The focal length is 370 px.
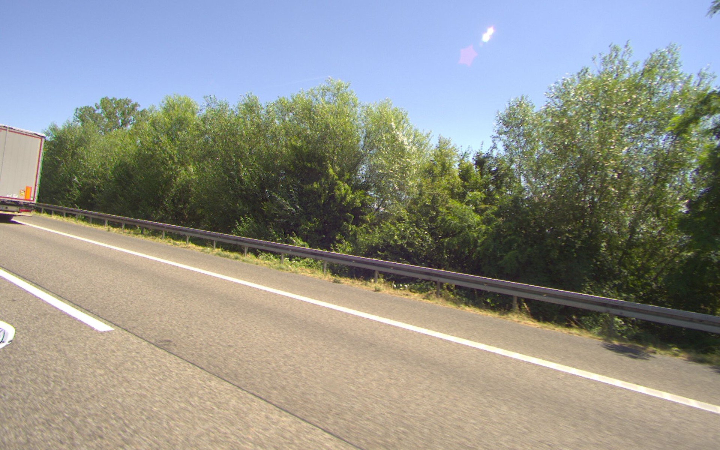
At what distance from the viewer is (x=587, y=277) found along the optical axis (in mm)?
10973

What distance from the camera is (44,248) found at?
10.3 m

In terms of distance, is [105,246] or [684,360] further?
[105,246]

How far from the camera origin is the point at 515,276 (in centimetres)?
1214

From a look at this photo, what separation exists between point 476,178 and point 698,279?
273 inches

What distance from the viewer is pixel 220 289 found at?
7650 millimetres

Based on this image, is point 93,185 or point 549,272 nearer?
point 549,272

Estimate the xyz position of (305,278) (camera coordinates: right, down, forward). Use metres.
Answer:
(-1.67, 1.23, 10.97)

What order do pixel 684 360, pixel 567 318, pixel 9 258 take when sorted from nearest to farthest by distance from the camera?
pixel 684 360 → pixel 9 258 → pixel 567 318

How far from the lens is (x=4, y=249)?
921cm

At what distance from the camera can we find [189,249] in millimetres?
15060

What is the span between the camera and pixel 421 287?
12128 mm

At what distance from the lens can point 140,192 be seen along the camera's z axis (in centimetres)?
2481

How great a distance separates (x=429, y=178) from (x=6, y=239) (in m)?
13.8

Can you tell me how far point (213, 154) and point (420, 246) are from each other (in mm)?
12619

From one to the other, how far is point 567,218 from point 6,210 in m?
21.3

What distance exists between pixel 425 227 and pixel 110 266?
10.4 metres

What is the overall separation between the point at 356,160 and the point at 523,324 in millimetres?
13598

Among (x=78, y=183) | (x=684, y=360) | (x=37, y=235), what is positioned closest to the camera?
(x=684, y=360)

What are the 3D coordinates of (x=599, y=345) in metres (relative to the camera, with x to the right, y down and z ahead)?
(4.45, 1.99, 6.94)

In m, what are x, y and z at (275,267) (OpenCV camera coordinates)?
(-2.88, 1.02, 12.31)

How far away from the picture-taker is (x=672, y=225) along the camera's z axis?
11792mm

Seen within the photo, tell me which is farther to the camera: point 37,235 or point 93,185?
point 93,185
